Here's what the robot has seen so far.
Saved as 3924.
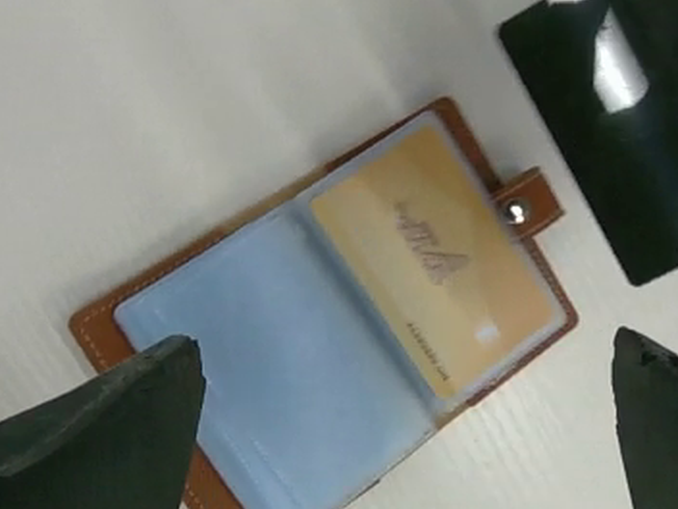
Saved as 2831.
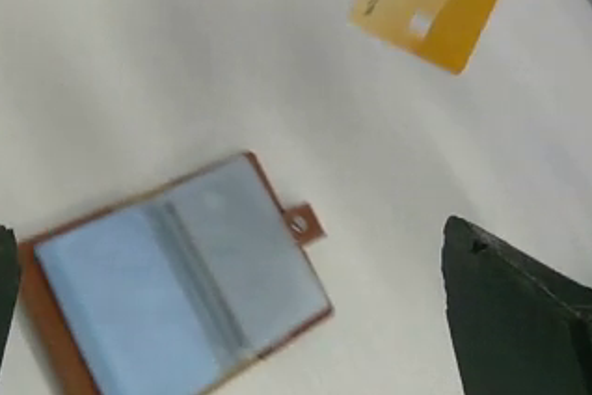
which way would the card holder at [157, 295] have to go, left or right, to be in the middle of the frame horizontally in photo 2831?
Right.
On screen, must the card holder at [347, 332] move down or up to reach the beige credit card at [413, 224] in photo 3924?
Up.
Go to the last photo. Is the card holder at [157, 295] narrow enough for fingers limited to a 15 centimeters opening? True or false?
True.
